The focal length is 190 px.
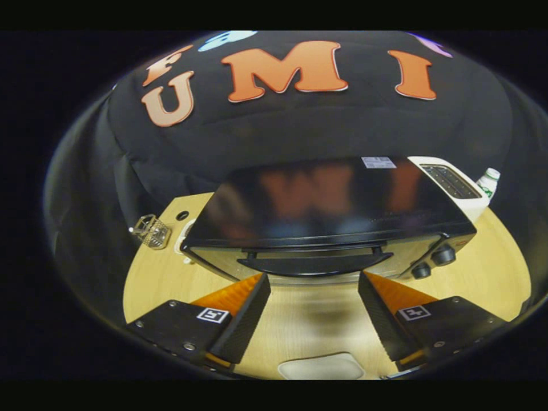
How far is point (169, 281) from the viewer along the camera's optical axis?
16.33 inches

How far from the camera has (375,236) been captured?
0.148 metres

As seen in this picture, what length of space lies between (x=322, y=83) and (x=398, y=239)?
1.838ft

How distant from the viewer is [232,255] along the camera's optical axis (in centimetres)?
19.6

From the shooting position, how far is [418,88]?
1.144 ft

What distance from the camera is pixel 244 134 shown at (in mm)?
632

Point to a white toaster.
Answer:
[455, 185]

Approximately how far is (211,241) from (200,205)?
1.808 feet

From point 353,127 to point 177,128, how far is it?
688 millimetres

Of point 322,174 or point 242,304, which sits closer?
point 242,304

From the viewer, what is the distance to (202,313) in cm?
7.7

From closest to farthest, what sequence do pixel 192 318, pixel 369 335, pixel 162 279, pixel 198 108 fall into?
pixel 192 318 < pixel 369 335 < pixel 162 279 < pixel 198 108

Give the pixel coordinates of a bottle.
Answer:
[488,181]

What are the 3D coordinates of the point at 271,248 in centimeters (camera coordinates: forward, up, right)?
(17.3, -4.6, -0.3)

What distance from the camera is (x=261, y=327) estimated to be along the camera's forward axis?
10.75 inches

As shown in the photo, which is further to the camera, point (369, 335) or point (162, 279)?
point (162, 279)

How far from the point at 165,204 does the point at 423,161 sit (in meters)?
1.254

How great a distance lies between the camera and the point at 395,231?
14.5 centimetres

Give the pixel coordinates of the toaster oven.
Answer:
(331, 211)

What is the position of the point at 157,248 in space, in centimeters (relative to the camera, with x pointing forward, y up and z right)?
(52.1, -15.1, -39.8)
